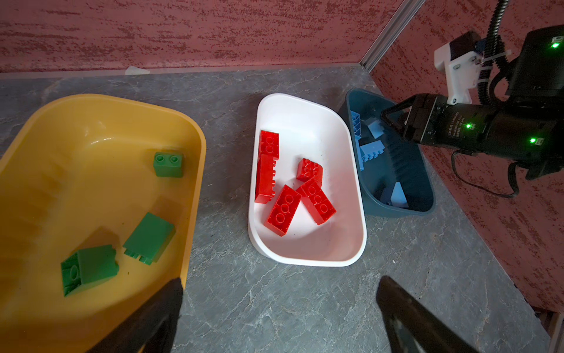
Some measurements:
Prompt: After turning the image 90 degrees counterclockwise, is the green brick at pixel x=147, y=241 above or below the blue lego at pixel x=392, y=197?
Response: Below

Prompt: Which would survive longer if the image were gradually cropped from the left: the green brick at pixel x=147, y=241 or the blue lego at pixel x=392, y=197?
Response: The blue lego

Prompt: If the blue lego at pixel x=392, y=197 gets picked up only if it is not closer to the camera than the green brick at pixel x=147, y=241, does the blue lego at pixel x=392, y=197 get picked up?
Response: Yes

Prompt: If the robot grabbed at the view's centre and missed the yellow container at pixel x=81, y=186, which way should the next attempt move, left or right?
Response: Left

